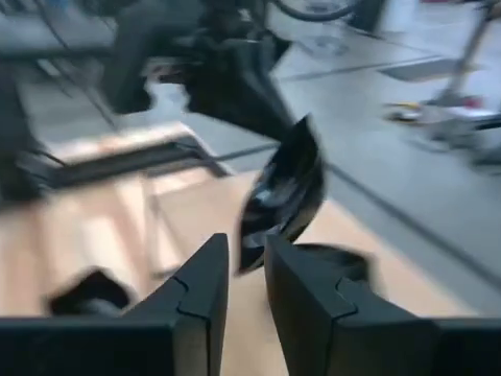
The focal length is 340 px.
gripper advance needed to reach the black teardrop plate located at (287, 194):
9.6 cm
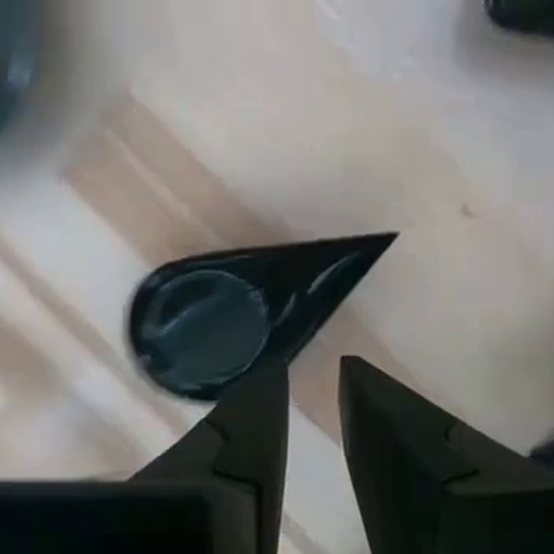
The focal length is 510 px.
gripper advance needed to reach the glossy black teardrop plate located at (230, 307):
4.0 cm
